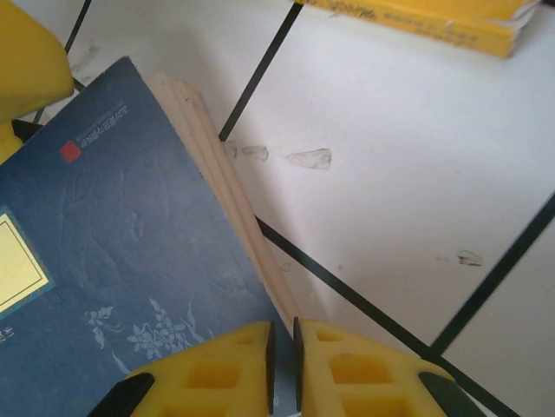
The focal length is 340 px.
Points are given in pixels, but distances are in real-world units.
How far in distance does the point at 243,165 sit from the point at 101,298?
0.068 metres

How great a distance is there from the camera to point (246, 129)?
126 millimetres

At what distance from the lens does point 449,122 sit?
10.0 centimetres

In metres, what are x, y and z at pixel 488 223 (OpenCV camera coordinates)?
(0.060, 0.003, 0.096)

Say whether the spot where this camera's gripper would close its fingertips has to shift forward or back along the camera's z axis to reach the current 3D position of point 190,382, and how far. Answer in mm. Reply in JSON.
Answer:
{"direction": "back", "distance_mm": 26}

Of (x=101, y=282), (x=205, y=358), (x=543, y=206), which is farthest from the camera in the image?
(x=101, y=282)

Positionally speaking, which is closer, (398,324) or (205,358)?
(205,358)

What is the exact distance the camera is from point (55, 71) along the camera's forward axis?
3.36 inches

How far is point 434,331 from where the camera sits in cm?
10.1

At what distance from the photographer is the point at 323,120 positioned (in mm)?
115

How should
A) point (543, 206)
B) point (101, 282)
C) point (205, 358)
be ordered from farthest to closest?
point (101, 282) → point (543, 206) → point (205, 358)

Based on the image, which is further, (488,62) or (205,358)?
(488,62)

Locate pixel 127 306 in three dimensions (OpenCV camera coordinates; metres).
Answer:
(-0.050, 0.032, 0.115)

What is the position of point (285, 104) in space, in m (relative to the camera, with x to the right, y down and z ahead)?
(0.003, -0.038, 0.120)

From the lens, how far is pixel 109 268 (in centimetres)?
11.4

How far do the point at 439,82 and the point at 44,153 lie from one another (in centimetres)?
12.6

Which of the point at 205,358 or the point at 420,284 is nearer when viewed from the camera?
the point at 205,358

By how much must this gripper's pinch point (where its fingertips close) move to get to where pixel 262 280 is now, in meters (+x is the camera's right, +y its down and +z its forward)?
(-0.007, -0.013, 0.013)

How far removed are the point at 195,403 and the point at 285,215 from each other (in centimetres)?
7.1

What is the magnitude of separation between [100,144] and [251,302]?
0.068m

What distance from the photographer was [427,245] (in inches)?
4.01

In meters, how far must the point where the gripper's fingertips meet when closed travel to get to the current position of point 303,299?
0.025

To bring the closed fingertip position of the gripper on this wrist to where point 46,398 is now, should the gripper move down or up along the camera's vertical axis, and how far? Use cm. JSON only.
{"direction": "down", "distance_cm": 4.0}

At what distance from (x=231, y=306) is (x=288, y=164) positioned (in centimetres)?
5.1

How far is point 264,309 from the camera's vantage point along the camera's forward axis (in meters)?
0.104

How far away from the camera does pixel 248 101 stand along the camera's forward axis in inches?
4.94

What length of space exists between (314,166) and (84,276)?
0.288 feet
